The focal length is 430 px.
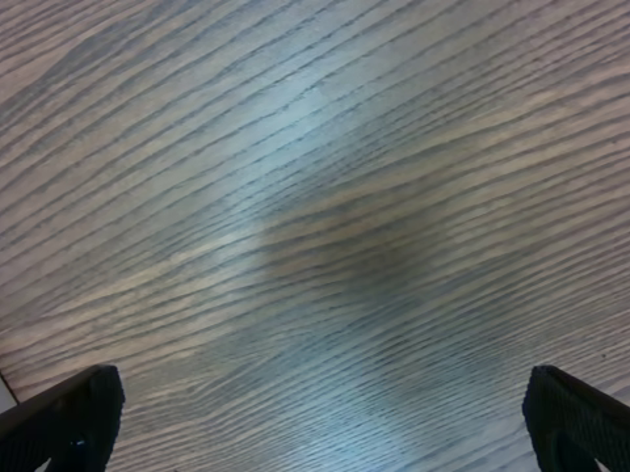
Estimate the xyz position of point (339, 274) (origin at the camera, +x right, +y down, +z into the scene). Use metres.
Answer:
(0.013, 0.021, 0.230)

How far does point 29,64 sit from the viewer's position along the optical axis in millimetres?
218

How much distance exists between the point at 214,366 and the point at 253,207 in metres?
0.094

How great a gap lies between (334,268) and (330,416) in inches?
3.45

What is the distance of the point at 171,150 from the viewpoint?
0.730ft

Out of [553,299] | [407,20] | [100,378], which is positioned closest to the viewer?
[100,378]

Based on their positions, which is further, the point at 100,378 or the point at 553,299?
the point at 553,299

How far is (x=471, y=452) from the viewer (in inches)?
9.65

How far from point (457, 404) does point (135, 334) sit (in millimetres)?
186

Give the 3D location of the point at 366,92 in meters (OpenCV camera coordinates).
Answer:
(0.026, -0.072, 0.214)

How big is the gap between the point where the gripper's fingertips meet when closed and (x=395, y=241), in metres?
0.141

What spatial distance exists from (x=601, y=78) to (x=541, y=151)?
45mm

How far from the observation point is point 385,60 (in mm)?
211

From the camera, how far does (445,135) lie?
8.49 inches

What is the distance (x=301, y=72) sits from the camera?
0.700 feet

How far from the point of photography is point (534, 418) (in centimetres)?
9.1

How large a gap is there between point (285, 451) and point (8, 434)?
0.694ft

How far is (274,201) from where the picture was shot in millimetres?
225

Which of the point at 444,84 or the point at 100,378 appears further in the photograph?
the point at 444,84

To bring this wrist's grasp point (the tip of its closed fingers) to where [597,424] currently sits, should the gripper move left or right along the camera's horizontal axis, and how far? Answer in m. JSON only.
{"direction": "right", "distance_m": 0.047}

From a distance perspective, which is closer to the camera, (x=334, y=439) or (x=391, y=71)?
(x=391, y=71)

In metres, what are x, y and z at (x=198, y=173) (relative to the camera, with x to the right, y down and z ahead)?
(-0.061, -0.033, 0.224)

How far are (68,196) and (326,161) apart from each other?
0.458ft

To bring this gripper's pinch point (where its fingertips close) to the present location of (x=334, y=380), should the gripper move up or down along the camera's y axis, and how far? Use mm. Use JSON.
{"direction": "down", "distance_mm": 47}

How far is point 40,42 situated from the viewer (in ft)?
0.707

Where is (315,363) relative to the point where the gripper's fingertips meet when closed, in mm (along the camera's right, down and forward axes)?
(0, 37, 144)

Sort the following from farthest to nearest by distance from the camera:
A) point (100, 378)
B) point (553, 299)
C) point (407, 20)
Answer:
point (553, 299), point (407, 20), point (100, 378)
